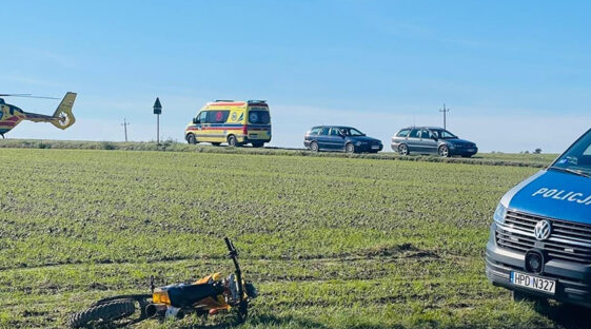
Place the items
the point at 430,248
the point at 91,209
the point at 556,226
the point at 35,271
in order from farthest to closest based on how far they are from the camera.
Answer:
the point at 91,209
the point at 430,248
the point at 35,271
the point at 556,226

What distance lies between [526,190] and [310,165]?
25.6 m

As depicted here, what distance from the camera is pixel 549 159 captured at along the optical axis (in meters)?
40.1

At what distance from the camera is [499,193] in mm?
23025

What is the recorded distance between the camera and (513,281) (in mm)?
8683

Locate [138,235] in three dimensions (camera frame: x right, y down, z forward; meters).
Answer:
(-2.48, 1.13, 14.30)

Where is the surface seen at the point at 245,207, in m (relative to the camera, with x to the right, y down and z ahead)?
(-1.02, 0.88, 18.56)

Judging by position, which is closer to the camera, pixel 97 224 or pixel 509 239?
pixel 509 239

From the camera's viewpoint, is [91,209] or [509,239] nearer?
[509,239]

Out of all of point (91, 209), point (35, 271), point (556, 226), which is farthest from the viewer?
point (91, 209)

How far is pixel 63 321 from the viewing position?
334 inches

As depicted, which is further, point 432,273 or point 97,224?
point 97,224

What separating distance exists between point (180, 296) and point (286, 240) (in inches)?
220

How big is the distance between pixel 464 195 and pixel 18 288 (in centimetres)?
1413

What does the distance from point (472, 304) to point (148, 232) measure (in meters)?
6.75

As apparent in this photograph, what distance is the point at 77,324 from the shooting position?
323 inches

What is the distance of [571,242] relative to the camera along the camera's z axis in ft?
26.7

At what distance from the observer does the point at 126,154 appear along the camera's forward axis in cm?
4035

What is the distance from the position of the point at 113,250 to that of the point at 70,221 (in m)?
3.43

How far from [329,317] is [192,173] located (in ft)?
67.6

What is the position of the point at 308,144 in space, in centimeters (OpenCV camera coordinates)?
(70, -107, 4899)

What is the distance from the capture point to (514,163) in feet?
119

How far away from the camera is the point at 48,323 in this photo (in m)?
8.39
